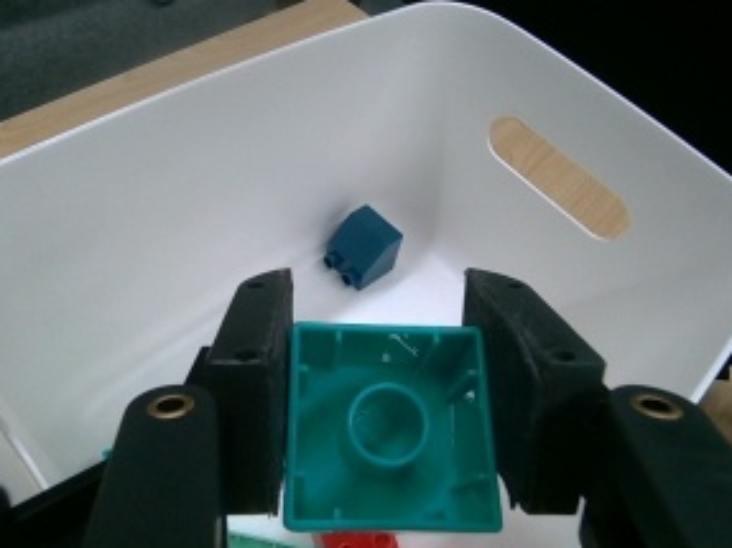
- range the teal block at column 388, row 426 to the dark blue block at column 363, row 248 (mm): 234
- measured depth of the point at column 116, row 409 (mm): 259
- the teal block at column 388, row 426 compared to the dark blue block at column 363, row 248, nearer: teal block
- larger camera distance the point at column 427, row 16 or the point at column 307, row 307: point at column 307, row 307
